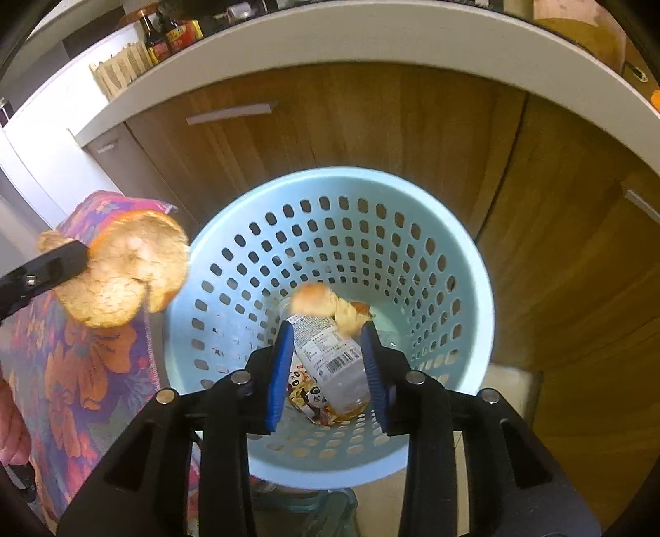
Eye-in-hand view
I'm checking: the surface at [362, 450] further than 8 cm from the camera? Return a boolean.
Answer: true
I'm checking: the surface at [290, 275] further than 16 cm from the camera? Return a boolean.
Answer: true
I'm checking: the surface at [428, 354] further than 10 cm from the camera? Return a boolean.
Answer: true
